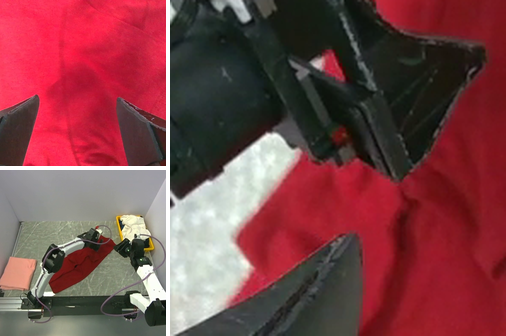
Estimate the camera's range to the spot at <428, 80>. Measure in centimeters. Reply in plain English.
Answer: Roughly 30.4 cm.
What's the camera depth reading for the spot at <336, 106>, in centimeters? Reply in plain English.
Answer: Its depth is about 29.2 cm.
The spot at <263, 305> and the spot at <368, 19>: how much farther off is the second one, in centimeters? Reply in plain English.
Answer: Close to 15.6 cm.
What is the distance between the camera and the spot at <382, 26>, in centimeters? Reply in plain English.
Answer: I'd estimate 26.5 cm.
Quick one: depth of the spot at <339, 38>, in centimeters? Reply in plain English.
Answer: Estimated at 26.0 cm.
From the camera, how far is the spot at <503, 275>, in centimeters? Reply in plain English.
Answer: It's roughly 35.9 cm from the lens.
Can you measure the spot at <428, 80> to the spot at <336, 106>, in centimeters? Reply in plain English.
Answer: Around 4.5 cm, point to point.
